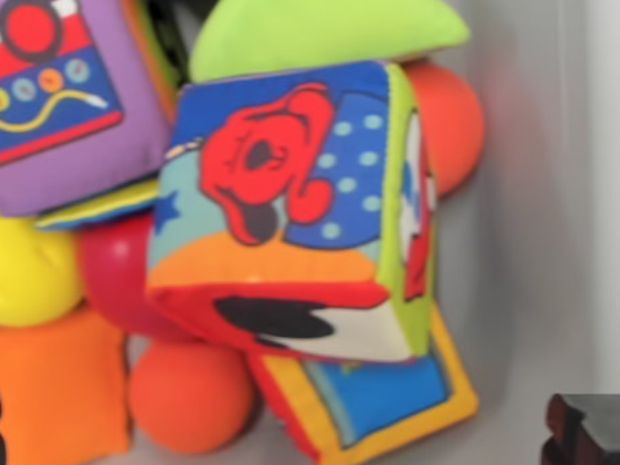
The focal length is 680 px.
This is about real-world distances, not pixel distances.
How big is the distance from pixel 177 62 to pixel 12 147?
0.078 m

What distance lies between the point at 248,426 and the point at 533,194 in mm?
188

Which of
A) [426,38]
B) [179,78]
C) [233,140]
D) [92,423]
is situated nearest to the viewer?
[233,140]

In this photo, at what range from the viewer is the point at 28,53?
0.239 m

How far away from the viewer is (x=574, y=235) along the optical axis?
24.4cm

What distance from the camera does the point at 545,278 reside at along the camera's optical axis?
0.897 ft

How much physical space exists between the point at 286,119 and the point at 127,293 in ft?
0.369

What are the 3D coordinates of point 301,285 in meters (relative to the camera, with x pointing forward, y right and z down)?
(0.192, -0.002, 0.015)

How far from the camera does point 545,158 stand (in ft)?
0.835

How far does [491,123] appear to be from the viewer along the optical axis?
297mm

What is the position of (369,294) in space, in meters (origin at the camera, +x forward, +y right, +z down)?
(0.190, 0.017, 0.017)

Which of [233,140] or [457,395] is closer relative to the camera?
[233,140]

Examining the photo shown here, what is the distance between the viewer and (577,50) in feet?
0.722

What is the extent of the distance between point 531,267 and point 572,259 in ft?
0.115

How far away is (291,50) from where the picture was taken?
0.239 meters

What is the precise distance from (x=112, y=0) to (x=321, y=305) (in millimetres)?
132

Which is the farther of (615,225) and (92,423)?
(92,423)

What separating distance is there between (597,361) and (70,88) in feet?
0.697

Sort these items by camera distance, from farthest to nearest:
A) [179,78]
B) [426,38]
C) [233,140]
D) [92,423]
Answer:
[92,423], [179,78], [426,38], [233,140]

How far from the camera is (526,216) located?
28.0cm

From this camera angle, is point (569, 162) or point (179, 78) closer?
point (569, 162)

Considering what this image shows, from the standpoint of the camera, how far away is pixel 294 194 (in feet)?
0.669

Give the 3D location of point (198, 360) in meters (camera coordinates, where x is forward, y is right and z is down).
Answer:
(0.314, -0.051, 0.059)
